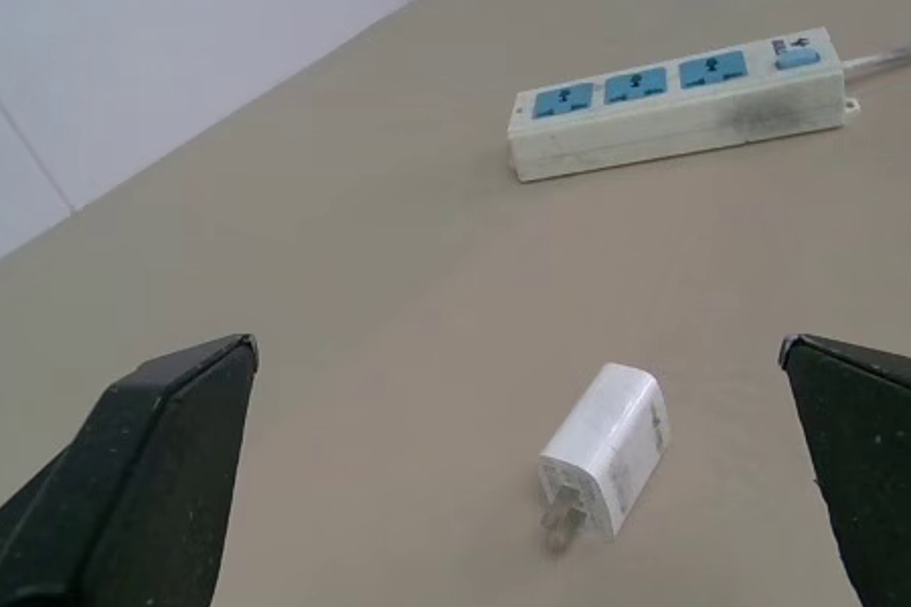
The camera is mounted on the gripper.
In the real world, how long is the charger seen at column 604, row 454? 0.065 m
